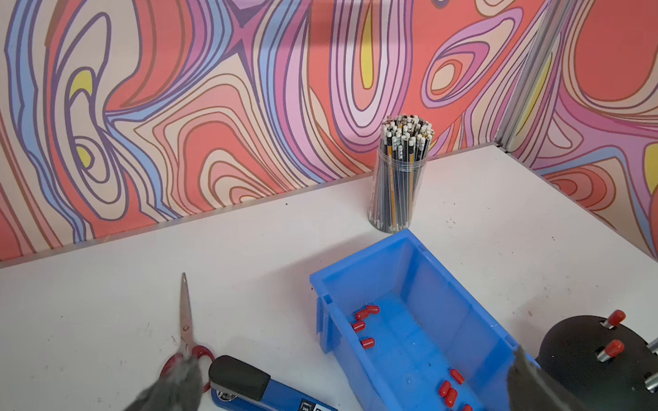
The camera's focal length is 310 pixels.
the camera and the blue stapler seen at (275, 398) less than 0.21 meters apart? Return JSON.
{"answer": false}
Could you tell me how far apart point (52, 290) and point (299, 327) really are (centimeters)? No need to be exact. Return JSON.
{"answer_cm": 36}
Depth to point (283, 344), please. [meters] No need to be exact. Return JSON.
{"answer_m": 0.42}
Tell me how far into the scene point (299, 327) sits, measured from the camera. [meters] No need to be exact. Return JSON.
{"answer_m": 0.44}
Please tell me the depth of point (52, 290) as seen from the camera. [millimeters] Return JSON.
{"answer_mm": 476}
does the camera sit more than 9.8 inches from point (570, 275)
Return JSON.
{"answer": true}
